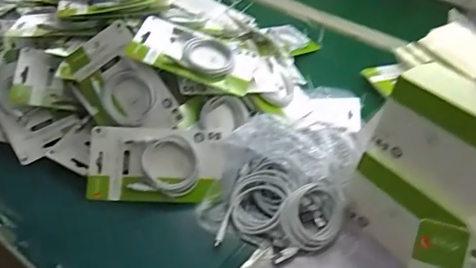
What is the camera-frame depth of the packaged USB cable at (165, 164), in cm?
59.2
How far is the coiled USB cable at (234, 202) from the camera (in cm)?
57.3
